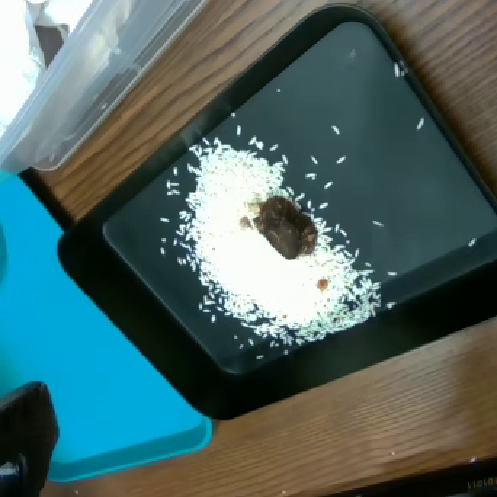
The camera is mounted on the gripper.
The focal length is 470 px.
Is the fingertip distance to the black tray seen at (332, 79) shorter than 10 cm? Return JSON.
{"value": false}
